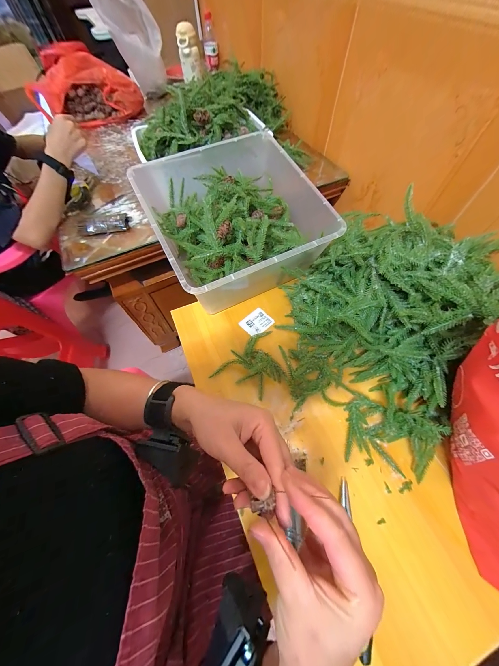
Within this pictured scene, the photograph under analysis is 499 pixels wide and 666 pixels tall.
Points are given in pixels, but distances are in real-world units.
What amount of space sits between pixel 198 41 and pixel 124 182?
0.881 m

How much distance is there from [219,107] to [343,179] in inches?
14.94

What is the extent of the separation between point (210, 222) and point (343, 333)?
0.298 m

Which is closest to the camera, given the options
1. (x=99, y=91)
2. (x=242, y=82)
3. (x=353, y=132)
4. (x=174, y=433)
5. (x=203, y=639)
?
(x=174, y=433)

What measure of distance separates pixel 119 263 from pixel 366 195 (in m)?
0.683

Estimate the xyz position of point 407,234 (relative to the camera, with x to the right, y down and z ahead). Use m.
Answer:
(0.241, -0.149, 0.346)

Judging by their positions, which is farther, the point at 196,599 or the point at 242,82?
the point at 242,82

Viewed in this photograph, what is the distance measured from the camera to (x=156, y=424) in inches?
9.84

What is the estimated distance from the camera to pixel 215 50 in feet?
3.828

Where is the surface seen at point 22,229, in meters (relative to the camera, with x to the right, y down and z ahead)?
(-0.567, -0.259, 0.567)

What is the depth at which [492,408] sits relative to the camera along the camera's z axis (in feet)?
0.789

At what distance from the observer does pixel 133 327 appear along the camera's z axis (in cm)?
119.4

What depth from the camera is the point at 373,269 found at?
0.350m

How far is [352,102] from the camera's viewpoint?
0.613m

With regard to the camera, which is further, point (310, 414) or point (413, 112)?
point (413, 112)

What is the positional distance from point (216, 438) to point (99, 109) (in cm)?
137.3

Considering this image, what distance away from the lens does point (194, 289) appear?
1.083 ft

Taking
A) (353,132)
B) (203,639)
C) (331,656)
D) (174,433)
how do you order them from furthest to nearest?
(353,132), (203,639), (174,433), (331,656)

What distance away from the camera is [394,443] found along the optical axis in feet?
1.162

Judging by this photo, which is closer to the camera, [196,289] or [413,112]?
[196,289]

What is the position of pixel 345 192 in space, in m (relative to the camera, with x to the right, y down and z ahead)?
(0.304, -0.445, 0.721)

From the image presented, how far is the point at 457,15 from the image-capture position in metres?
0.384

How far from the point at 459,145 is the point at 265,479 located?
2.117 ft
